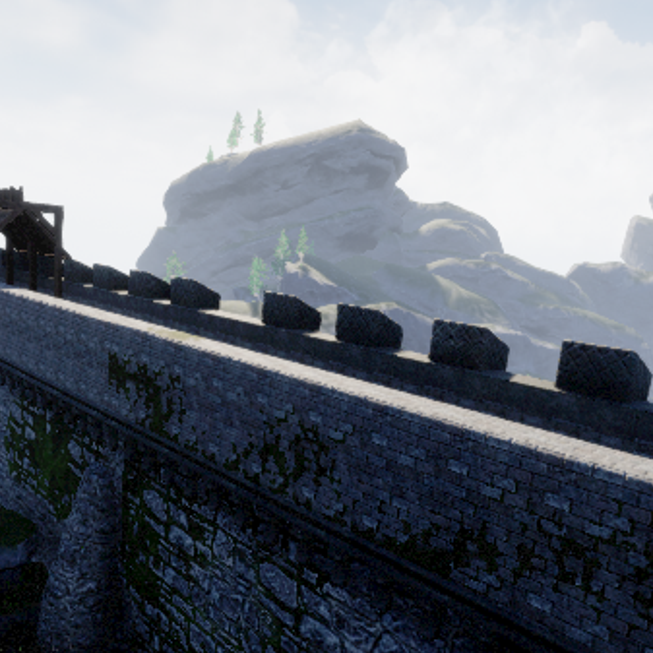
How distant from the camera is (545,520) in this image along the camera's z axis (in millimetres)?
8471

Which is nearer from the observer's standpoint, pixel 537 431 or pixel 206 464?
pixel 537 431

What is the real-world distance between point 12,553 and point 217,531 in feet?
30.2

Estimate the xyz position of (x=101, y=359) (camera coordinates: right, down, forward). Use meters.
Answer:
(-6.36, 0.98, 16.96)

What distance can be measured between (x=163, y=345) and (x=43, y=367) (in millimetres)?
7394

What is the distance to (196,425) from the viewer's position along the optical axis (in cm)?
1395

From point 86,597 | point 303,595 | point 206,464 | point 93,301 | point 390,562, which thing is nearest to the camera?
point 390,562

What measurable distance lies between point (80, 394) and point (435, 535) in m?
12.4

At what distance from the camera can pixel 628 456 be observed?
28.0 feet

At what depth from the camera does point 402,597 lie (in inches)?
422

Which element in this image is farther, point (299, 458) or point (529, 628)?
point (299, 458)

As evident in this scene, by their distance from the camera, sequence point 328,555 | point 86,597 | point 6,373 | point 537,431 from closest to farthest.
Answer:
point 537,431 < point 328,555 < point 86,597 < point 6,373

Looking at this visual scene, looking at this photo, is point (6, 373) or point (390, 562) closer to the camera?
point (390, 562)

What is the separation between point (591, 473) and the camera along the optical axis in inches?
317

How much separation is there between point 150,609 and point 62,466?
6.29 meters

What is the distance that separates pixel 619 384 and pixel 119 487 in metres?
13.4

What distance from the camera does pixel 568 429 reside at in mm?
12311

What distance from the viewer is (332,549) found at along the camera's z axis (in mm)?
11306

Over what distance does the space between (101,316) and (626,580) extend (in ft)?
47.1

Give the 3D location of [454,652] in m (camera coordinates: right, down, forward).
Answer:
(2.09, 5.42, 10.03)

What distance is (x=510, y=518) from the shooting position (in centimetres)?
880

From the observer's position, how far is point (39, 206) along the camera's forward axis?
86.0 ft

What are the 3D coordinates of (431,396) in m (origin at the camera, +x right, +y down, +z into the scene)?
(2.36, 1.67, 14.41)
